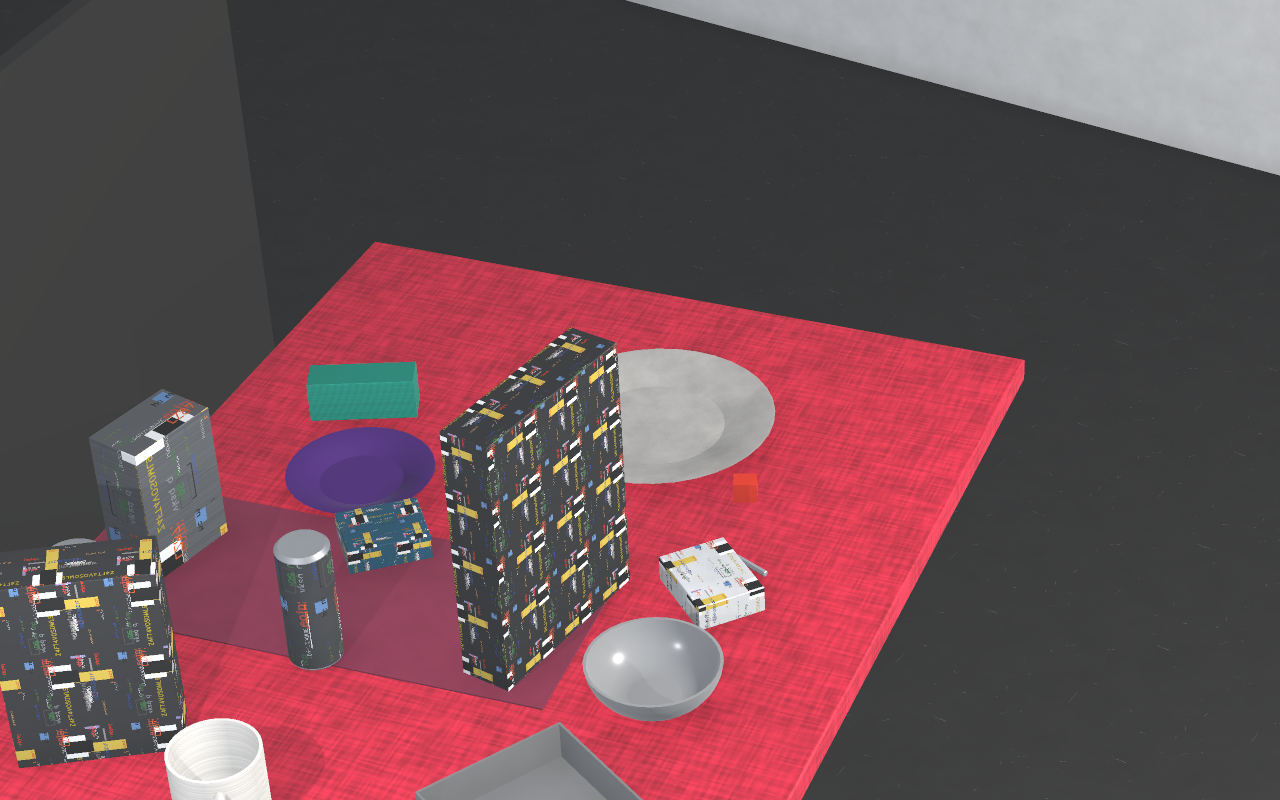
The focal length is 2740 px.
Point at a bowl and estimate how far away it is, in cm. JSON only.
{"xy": [653, 667], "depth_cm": 258.8}
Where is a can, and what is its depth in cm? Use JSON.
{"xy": [308, 599], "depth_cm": 255.9}
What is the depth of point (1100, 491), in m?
4.106
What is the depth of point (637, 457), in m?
2.877
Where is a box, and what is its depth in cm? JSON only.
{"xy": [712, 583], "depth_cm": 265.3}
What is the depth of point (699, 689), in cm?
255.3
